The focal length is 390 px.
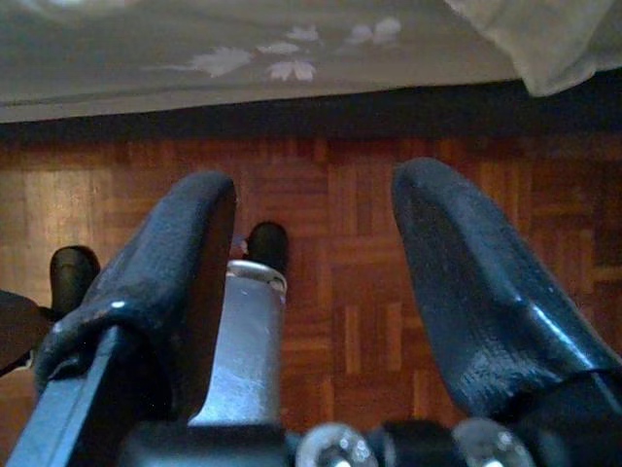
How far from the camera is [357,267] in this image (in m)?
0.68

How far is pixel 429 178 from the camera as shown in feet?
0.27

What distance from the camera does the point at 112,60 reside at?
0.31m

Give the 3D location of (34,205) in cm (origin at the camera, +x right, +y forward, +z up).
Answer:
(-44.1, 63.6, 4.0)

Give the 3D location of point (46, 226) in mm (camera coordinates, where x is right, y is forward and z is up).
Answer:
(-426, 641, 7)

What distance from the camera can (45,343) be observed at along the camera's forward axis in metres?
0.06

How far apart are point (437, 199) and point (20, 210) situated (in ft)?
2.45

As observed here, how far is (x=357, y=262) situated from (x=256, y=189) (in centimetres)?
21.3

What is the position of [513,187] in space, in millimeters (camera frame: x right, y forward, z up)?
(369, 692, 77)

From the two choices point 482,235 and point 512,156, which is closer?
point 482,235

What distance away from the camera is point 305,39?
0.32 metres

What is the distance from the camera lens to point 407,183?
0.09 metres

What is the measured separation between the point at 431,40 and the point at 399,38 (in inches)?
1.17

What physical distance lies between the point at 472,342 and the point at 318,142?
0.62m

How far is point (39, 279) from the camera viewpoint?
65.0 cm

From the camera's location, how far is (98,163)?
0.63 meters

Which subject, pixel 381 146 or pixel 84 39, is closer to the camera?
pixel 84 39

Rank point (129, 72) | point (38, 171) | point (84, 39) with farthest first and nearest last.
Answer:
point (38, 171) > point (129, 72) > point (84, 39)

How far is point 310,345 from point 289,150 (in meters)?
0.34

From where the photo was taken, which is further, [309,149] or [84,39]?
[309,149]

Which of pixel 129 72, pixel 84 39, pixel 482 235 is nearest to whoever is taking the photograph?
pixel 482 235

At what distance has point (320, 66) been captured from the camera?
0.37 m

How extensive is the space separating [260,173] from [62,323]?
606mm
